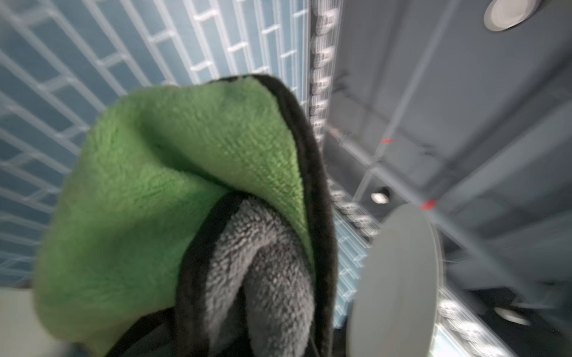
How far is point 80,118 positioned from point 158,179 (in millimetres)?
442

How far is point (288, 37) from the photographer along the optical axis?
491 mm

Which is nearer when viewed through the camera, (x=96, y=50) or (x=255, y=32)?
(x=96, y=50)

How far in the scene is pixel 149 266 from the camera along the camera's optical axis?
6.1 cm

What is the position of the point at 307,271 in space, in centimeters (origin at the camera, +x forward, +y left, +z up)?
(6.3, -0.9, -2.4)

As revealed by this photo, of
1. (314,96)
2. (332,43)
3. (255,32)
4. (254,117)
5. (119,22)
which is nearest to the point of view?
(254,117)

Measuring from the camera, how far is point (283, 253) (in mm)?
61

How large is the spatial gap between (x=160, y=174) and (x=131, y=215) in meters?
0.01

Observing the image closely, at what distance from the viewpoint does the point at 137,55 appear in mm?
343

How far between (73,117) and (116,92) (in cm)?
7.9

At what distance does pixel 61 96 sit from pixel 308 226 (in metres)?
0.46

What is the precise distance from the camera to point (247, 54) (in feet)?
1.49

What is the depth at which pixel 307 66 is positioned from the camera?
1.965 ft

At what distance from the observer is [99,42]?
0.988 ft

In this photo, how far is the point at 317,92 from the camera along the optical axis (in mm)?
706

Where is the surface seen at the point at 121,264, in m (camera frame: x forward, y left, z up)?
(0.061, 0.048, -0.022)

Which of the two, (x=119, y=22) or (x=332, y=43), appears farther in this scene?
(x=332, y=43)

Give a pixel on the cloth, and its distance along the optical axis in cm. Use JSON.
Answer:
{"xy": [186, 186], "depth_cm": 6.2}
